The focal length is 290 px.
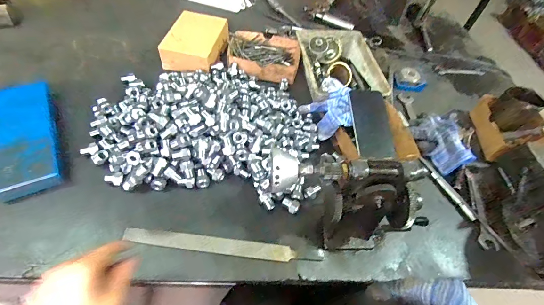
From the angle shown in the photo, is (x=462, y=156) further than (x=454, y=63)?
No

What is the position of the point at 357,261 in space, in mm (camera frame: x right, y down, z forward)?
(137, 175, 457)

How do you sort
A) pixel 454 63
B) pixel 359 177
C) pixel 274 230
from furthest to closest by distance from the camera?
pixel 454 63
pixel 274 230
pixel 359 177

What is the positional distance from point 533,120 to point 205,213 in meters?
0.72

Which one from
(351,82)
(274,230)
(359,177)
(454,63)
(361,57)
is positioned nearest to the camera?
(359,177)

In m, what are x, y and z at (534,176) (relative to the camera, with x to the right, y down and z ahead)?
(0.446, 0.042, 0.486)

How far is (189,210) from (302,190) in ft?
0.64

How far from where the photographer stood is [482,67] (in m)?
0.83

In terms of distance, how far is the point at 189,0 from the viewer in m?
0.89

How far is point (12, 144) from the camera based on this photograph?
19.60 inches

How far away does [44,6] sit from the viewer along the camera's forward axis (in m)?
0.81

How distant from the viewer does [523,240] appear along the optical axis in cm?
49.7

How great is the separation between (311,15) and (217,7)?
297mm

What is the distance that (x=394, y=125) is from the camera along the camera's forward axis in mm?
605

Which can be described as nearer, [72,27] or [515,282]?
[515,282]

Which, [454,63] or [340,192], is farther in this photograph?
[454,63]

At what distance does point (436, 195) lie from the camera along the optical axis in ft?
1.82

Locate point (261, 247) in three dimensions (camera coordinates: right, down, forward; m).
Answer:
(-0.017, 0.148, 0.442)

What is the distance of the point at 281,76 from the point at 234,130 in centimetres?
25.1

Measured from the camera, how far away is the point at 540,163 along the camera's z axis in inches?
18.82

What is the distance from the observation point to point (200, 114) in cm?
49.2

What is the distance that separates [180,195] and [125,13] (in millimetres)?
653

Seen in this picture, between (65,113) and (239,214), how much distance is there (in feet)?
1.38
